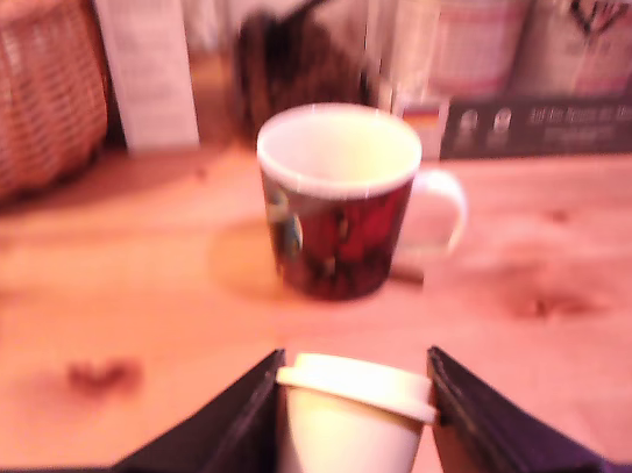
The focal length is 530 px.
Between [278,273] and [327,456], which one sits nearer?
[327,456]

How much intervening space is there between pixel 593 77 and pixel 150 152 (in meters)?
0.329

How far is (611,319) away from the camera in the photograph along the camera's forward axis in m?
0.285

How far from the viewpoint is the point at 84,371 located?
9.88 inches

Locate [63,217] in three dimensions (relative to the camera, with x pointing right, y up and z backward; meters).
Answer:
(-0.159, 0.012, -0.340)

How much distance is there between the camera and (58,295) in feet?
0.946

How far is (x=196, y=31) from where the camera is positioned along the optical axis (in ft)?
1.847

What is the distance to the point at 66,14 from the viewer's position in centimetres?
31.6

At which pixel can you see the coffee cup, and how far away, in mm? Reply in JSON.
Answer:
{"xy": [335, 215], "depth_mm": 246}

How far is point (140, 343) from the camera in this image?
10.41 inches

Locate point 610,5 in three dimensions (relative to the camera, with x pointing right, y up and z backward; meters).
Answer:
(0.192, 0.152, -0.345)

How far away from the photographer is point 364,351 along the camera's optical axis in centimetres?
26.3

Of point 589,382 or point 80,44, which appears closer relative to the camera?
point 589,382

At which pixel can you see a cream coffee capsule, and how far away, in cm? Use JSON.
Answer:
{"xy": [345, 458], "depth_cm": 9.2}

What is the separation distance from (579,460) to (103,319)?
0.248 m

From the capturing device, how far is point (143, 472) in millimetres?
64

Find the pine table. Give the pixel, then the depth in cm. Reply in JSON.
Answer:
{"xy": [609, 267], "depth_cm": 31.8}

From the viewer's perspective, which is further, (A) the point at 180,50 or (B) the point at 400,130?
(A) the point at 180,50

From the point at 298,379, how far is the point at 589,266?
279 millimetres

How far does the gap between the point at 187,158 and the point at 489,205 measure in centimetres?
22.2
